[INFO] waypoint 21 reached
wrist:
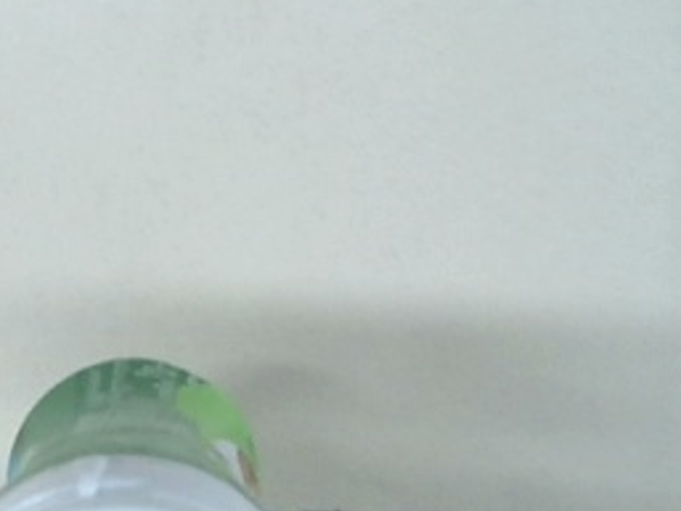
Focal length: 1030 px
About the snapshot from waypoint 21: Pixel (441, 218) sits 30.8 cm from the camera.
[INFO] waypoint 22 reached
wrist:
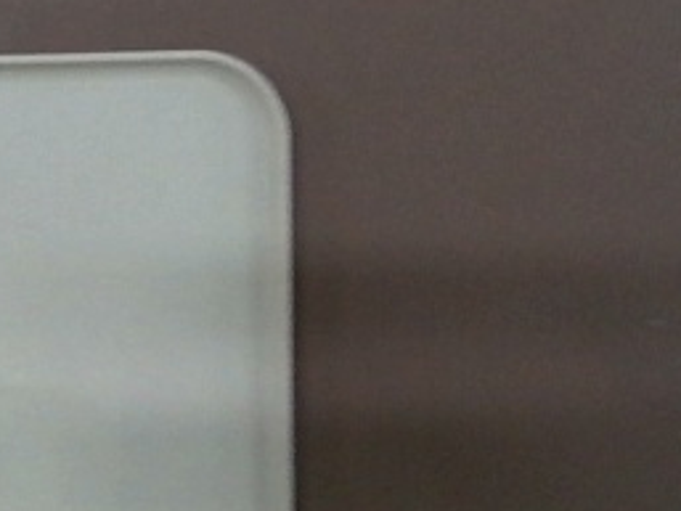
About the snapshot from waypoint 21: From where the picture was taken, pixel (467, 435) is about 31.9 cm away.
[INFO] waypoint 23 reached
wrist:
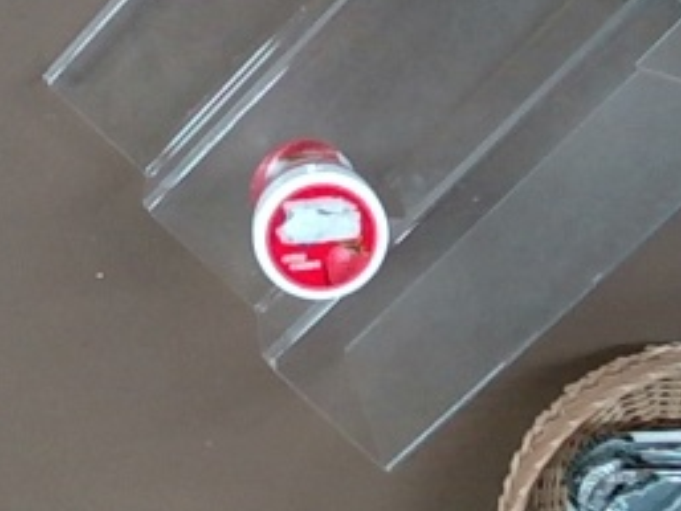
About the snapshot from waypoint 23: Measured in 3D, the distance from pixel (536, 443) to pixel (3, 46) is 37.2 cm.
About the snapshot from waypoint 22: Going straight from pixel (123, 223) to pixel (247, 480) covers 11.8 cm.
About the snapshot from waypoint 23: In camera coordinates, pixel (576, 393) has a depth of 61.2 cm.
